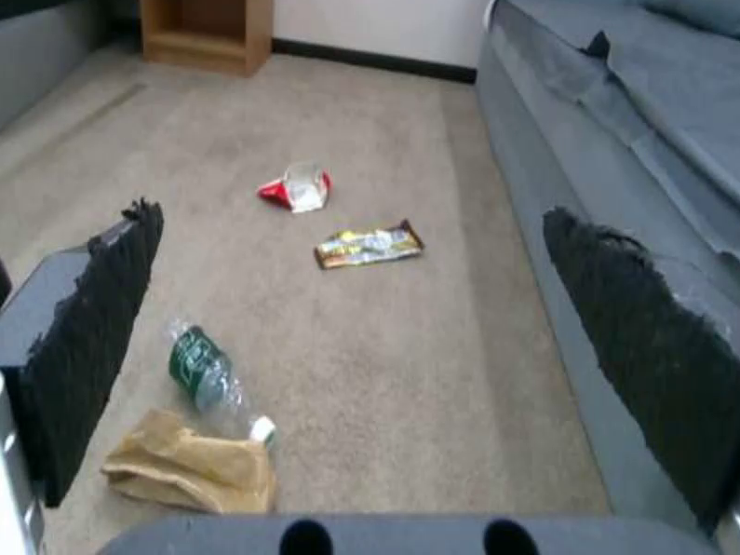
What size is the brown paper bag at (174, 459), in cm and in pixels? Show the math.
True size: about 17.3 cm
Edges: (118, 446), (274, 484)
Size in pixels = sqrt((274 - 118)^2 + (484 - 446)^2) = 161 px
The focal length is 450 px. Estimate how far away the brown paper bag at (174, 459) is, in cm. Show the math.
Depth = focal length * true size / size in pixels = 450 * 17.3 / 161 = 48.4 cm
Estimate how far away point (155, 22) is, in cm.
166.2
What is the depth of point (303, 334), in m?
0.689
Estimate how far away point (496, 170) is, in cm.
118.6
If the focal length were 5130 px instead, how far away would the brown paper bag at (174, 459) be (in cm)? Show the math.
Depth = focal length * true size / size in pixels = 5130 * 17.3 / 161 = 551.2 cm
